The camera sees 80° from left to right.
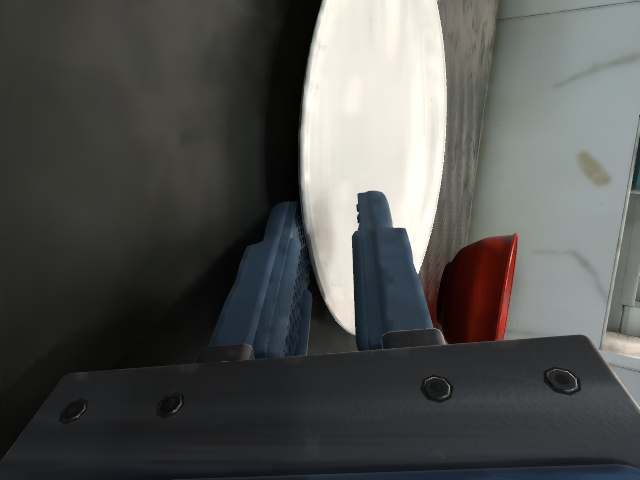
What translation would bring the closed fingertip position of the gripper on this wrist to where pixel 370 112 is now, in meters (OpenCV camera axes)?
(0.021, -0.062, 0.048)

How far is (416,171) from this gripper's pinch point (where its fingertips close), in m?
0.145

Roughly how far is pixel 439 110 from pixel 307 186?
18.4 centimetres

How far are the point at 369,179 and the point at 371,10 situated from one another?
3.18 inches

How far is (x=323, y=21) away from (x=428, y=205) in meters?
0.185

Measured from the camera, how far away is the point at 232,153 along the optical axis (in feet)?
0.413

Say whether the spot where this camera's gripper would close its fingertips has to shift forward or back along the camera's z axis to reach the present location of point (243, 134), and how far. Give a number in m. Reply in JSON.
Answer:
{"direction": "back", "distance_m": 0.024}

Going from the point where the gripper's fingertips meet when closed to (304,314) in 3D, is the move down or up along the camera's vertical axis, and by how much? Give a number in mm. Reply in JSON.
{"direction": "down", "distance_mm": 29}

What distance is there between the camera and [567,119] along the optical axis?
0.503 m

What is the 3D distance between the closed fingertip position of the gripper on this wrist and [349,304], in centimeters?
5.2

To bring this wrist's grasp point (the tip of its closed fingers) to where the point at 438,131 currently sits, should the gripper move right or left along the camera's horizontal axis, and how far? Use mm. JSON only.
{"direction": "right", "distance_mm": 82}

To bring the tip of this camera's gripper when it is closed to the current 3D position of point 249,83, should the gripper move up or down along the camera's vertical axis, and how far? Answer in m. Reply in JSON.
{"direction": "up", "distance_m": 0.047}

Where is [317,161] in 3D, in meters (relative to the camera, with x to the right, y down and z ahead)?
(-0.001, -0.032, 0.155)

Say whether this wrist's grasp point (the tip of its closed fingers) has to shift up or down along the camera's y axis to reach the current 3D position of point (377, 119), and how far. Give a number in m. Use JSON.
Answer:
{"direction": "up", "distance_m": 0.061}

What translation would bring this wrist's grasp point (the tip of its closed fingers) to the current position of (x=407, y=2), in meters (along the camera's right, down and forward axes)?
(0.043, -0.124, 0.056)

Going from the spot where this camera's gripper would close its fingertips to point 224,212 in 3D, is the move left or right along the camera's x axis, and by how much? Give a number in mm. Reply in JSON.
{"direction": "left", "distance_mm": 37}

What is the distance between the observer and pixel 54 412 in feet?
0.218

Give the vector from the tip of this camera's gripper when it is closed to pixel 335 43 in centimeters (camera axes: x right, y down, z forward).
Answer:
(0.1, -7.4, 0.1)

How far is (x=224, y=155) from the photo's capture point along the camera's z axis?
0.403ft

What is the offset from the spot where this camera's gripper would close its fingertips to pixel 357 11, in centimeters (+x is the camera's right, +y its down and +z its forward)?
(1.1, -9.5, 1.4)
